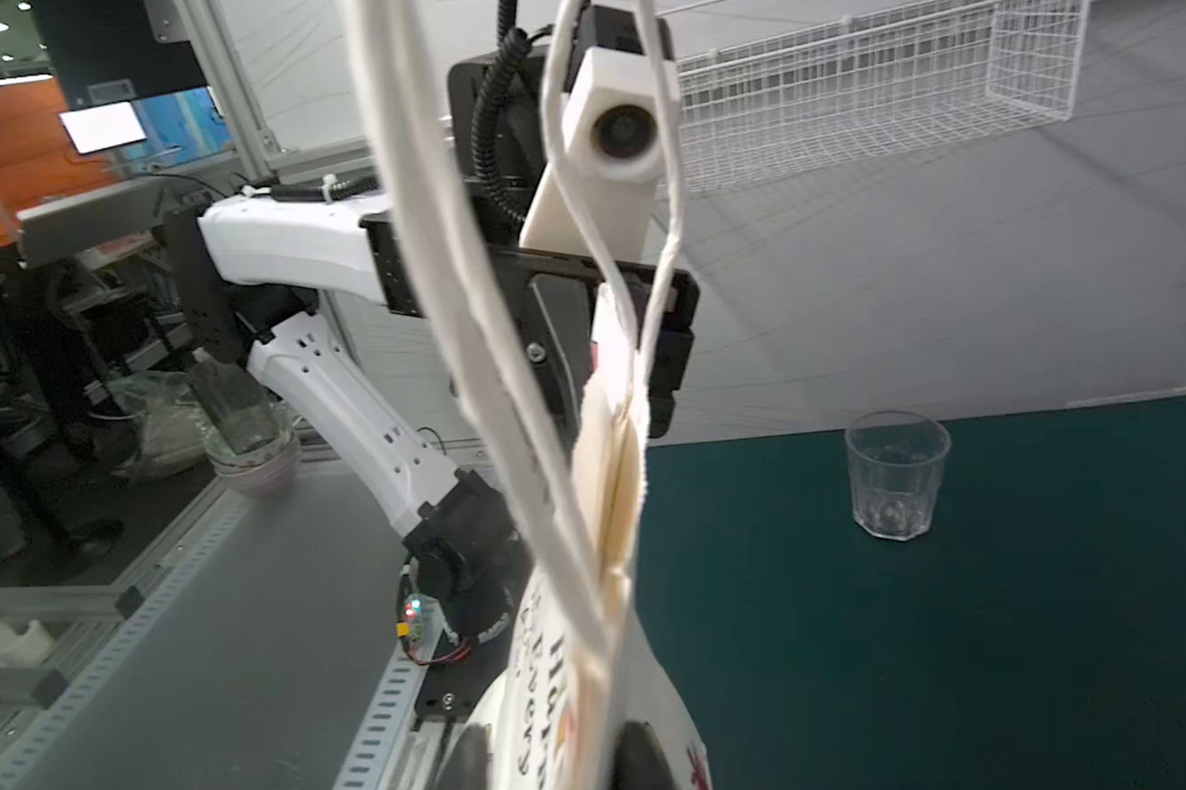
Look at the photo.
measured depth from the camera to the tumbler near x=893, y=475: 21.5 inches
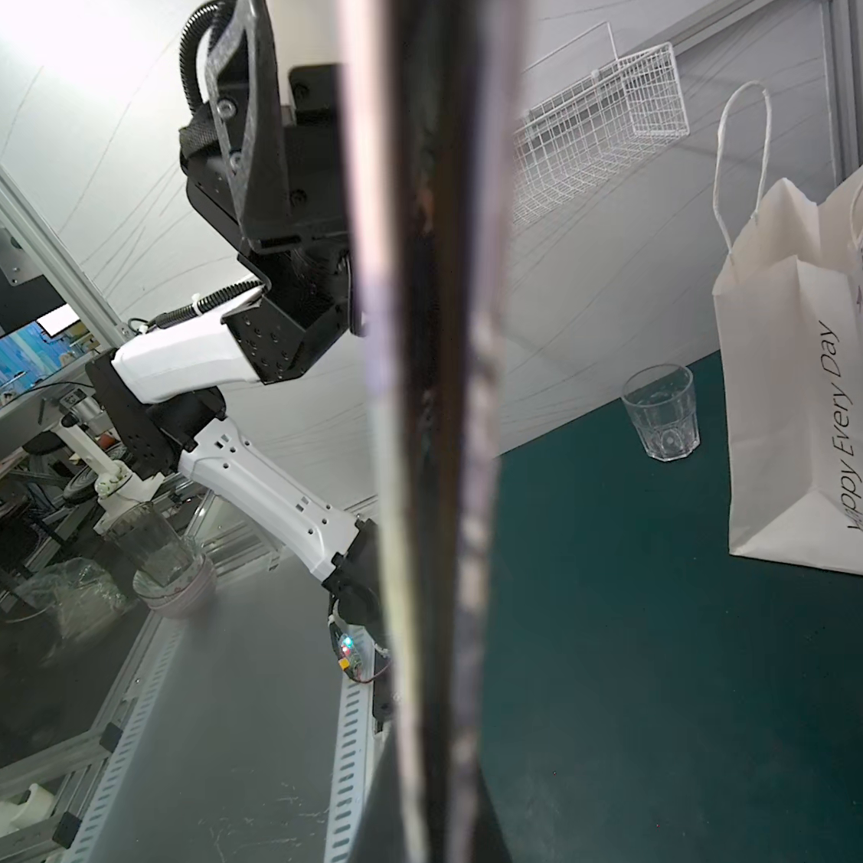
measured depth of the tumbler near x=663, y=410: 24.8 inches
